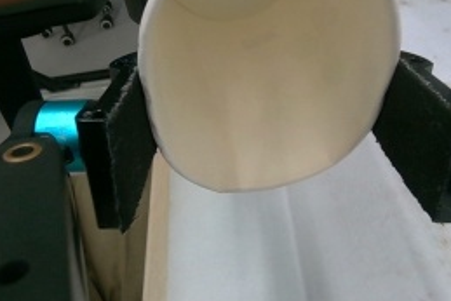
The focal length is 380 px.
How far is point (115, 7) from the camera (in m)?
2.225
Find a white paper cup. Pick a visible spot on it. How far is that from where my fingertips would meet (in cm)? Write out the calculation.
Where the fingertips would meet: at (266, 119), depth ≈ 11.2 cm
White paper cup: at (270, 40), depth ≈ 14.4 cm
Ahead = object depth - fingertip depth = 14.4 - 11.2 = 3.2 cm
Right of the fingertips ≈ 0.4 cm
Down from the fingertips ≈ -2.8 cm
Distance = √(ahead² + right² + down²) = √(3.2² + 0.4² + (-2.8)²) = 4.3 cm
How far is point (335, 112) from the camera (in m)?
0.113
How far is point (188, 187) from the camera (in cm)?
24.6
